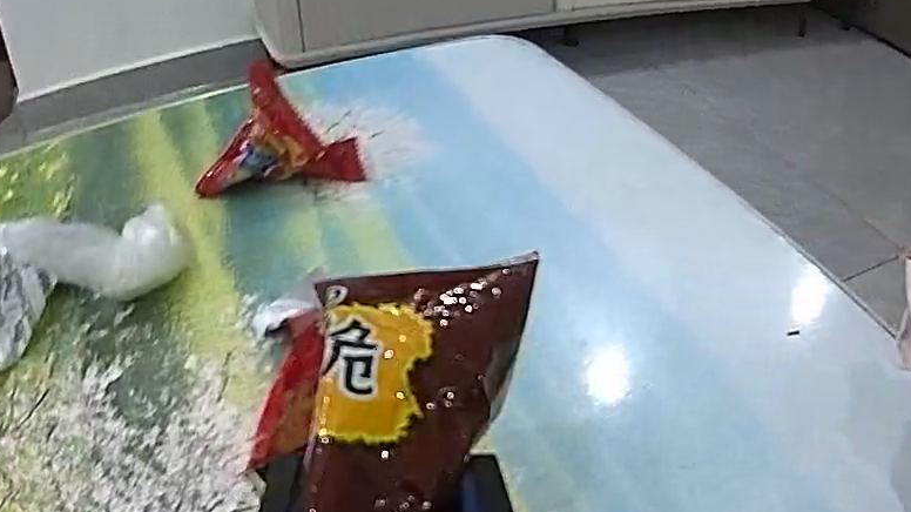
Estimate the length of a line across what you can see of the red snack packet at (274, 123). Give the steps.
Real size ≈ 6.5 cm
Edges: (268, 62), (280, 180)
Size in pixels = √((280 - 268)² + (180 - 62)²) = 119 px
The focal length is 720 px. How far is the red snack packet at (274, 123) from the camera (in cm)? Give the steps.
Depth = focal length · real size / size in pixels = 720 · 6.5 / 119 = 39.3 cm
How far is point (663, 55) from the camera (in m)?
1.657
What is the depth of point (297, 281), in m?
0.337
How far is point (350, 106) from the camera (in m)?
0.474
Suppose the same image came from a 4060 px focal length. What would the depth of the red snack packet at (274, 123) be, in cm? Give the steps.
Depth = focal length · real size / size in pixels = 4060 · 6.5 / 119 = 221.8 cm
